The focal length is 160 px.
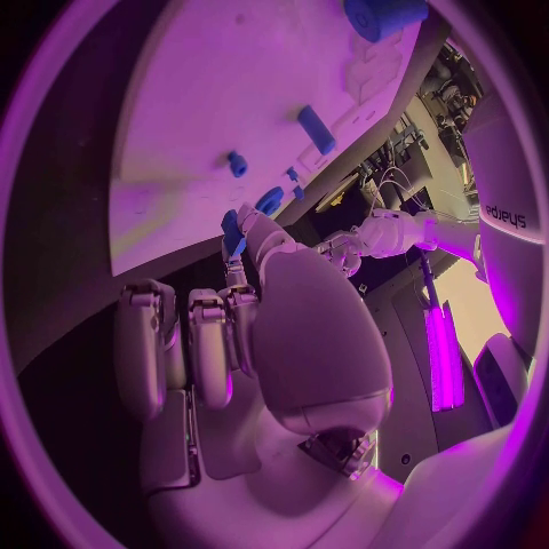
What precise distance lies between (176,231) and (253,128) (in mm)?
123

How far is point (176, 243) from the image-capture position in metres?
0.176

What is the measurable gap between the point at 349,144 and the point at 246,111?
0.308 meters

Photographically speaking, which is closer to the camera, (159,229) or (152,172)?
(152,172)

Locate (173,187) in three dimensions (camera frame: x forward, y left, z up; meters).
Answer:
(0.098, 0.075, 0.054)

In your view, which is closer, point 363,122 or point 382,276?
point 363,122

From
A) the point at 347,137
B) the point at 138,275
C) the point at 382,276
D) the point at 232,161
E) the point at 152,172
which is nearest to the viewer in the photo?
the point at 152,172

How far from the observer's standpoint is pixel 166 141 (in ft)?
0.189

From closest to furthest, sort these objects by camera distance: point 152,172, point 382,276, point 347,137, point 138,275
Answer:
point 152,172 → point 138,275 → point 347,137 → point 382,276

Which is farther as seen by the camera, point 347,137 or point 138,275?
point 347,137

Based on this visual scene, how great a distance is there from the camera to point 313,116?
0.099m

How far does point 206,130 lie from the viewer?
7.0 cm

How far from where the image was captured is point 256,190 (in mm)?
213

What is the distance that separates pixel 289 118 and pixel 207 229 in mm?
161

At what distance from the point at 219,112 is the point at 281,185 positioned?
0.210 meters

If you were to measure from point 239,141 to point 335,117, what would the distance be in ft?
0.516

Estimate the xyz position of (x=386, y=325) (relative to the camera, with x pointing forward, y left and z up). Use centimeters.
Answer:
(197.0, -181.6, -64.0)

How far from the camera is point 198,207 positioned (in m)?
0.149

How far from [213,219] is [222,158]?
0.106 metres

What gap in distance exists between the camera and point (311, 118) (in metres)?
0.100

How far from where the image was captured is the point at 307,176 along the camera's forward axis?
301 mm

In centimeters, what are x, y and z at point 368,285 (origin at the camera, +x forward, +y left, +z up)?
(287.3, -208.7, -18.4)

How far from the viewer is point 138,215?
0.092 meters
